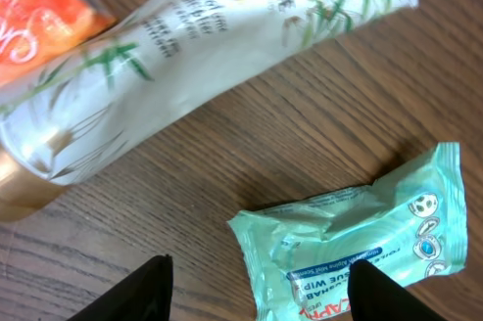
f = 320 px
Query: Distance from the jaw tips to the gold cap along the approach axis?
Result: 3.1 cm
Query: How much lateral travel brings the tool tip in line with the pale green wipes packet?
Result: right by 5.2 cm
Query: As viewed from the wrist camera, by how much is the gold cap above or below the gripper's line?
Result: up by 1.8 cm
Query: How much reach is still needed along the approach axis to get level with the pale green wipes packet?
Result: 6.1 cm
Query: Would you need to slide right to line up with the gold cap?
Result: no
